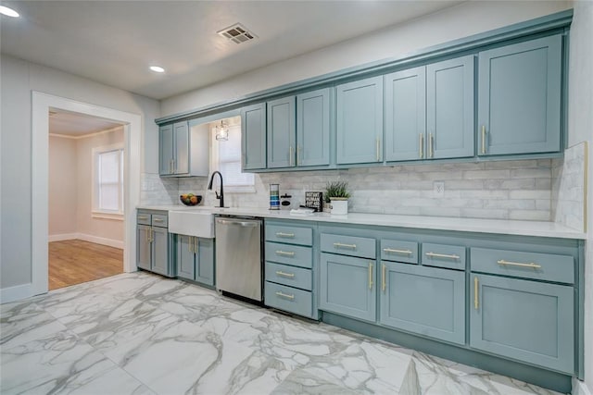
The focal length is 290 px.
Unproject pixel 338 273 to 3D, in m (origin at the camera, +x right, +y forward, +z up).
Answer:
(0.35, 2.38, -0.63)

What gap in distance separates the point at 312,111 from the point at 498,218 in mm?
1878

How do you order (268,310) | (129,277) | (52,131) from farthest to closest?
(52,131), (129,277), (268,310)

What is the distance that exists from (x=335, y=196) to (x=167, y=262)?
249 centimetres

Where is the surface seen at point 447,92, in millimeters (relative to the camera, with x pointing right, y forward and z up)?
(1165, 2193, 805)

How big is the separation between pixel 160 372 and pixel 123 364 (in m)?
0.30

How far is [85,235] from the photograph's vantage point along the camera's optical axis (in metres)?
6.90

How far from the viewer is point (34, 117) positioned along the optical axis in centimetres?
326

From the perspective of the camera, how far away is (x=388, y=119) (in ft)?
8.00

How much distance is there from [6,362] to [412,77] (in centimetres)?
364

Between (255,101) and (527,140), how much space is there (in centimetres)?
260

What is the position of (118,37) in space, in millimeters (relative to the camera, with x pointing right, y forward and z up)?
(-1727, 2762, 1552)

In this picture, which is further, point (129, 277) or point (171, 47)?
point (129, 277)

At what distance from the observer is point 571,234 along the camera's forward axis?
1.54 metres

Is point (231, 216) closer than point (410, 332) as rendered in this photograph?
No

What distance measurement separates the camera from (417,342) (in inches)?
82.4

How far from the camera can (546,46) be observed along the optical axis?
6.14 feet

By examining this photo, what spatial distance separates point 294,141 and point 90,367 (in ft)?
8.07

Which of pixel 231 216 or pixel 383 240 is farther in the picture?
pixel 231 216

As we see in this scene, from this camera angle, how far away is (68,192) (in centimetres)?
700

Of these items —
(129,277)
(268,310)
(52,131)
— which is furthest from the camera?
(52,131)

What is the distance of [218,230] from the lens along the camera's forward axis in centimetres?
319

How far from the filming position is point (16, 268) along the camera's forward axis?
312cm
